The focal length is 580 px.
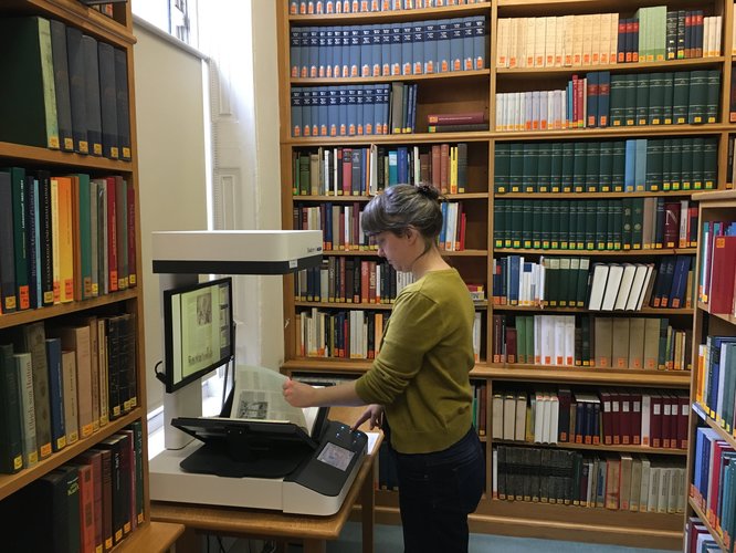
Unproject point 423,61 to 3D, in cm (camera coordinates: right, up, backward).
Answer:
(29, 110, -299)

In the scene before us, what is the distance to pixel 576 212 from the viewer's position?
2.90m

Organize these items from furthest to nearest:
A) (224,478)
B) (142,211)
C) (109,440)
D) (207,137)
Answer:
1. (207,137)
2. (142,211)
3. (224,478)
4. (109,440)

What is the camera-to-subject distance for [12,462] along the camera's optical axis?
1.07 meters

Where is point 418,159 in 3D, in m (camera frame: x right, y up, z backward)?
(0.26, 0.60, -3.01)

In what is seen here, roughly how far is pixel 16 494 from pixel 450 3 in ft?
9.05

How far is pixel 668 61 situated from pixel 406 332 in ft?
6.95

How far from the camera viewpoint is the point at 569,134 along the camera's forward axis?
9.34ft

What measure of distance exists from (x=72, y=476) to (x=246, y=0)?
2239 millimetres

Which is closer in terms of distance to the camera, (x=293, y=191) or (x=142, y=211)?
(x=142, y=211)

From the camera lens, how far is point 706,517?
191cm

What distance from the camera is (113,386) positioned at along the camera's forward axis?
53.6 inches

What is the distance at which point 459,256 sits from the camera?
10.3ft

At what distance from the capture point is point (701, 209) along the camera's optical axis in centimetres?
200

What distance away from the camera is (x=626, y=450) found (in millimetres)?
2918

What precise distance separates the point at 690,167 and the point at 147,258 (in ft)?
8.17

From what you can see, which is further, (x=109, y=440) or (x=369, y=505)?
(x=369, y=505)

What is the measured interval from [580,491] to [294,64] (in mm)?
2663

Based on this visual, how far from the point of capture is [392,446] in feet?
5.62

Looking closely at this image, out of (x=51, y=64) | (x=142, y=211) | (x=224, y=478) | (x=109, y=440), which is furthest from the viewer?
(x=142, y=211)

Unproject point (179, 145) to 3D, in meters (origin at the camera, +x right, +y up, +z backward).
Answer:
(-0.79, 0.55, -2.44)

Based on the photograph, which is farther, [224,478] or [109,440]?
[224,478]

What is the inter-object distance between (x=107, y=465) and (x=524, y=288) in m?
2.16
